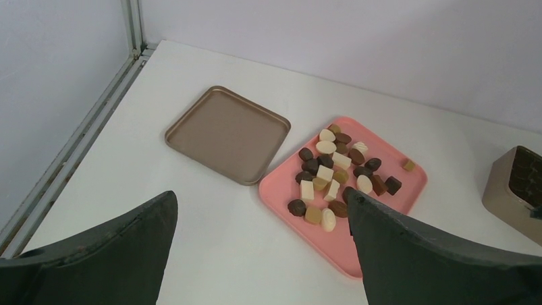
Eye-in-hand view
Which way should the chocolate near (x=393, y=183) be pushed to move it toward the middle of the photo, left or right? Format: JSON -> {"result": "left"}
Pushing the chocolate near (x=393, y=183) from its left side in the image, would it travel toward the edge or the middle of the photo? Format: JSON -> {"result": "the edge"}
